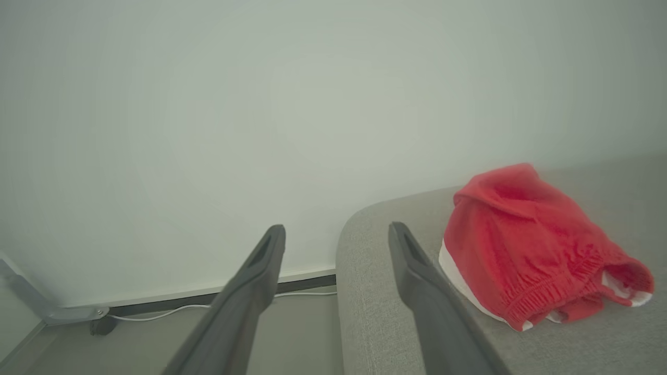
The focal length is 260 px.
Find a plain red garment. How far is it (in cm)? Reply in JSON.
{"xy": [540, 264], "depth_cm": 20.1}
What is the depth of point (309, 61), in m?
0.511
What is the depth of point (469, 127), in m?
0.595
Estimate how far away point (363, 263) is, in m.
0.382
